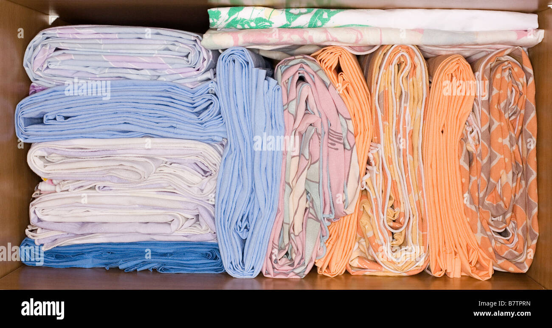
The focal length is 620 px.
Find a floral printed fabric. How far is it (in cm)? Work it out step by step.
Location: (367, 18)
Edge pixels: (209, 15), (535, 20)
Apparent size = √((535 - 209)² + (20 - 15)²) = 326 px
True size ≈ 46.4 cm
Depth = focal length × true size / apparent size = 620 × 46.4 / 326 = 88.2 cm
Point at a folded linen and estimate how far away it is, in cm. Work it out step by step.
Location: (359, 38)
Edge pixels: (201, 40), (544, 35)
Apparent size = √((544 - 201)² + (40 - 35)²) = 343 px
True size ≈ 47.9 cm
Depth = focal length × true size / apparent size = 620 × 47.9 / 343 = 86.6 cm
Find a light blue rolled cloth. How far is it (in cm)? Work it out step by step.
Location: (248, 160)
Edge pixels: (245, 277), (248, 51)
Apparent size = √((248 - 245)² + (277 - 51)²) = 226 px
True size ≈ 31.8 cm
Depth = focal length × true size / apparent size = 620 × 31.8 / 226 = 87.2 cm
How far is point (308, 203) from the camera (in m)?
0.88
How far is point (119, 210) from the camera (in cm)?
90.0
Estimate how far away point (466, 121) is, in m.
0.89
